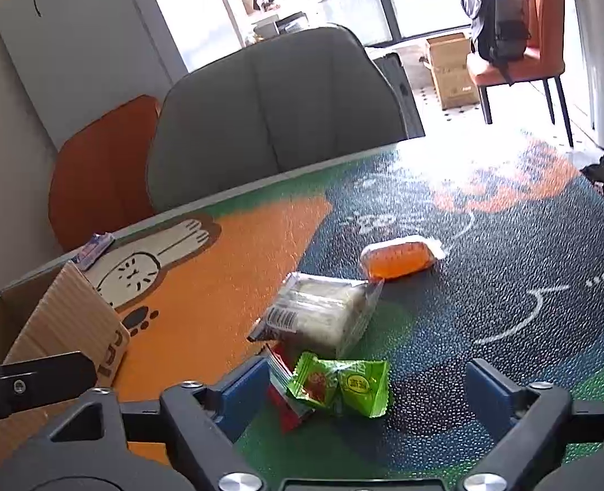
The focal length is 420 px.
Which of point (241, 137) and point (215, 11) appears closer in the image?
point (241, 137)

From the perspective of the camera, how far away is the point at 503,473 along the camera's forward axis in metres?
0.054

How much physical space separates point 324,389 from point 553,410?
17.0 cm

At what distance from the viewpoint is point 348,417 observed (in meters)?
0.233

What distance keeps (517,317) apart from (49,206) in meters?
1.154

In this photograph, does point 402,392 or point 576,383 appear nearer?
point 576,383

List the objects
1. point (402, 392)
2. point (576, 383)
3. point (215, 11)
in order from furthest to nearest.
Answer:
point (215, 11)
point (402, 392)
point (576, 383)

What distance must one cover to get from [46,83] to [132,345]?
3.344 feet

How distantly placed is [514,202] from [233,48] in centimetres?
116.6

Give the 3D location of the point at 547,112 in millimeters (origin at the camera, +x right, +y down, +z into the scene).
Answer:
(1319, -759, 1928)

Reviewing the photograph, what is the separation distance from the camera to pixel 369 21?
2822 mm

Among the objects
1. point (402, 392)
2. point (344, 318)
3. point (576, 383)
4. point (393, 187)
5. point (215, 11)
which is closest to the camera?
point (576, 383)

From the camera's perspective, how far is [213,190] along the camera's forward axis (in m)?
0.764

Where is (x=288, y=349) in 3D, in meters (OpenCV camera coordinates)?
(-0.010, 0.071, 0.282)

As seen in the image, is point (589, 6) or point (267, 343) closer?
point (267, 343)

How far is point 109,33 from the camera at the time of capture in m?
0.898

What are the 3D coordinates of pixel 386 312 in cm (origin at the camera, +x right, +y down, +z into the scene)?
(5.9, 4.7, 29.0)

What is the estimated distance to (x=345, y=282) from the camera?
0.297 m

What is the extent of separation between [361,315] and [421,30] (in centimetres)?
315.4

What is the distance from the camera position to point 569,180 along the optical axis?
322 millimetres

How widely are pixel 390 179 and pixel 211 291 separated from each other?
8.65 inches

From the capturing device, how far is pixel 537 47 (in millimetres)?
1476

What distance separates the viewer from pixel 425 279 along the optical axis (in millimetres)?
301
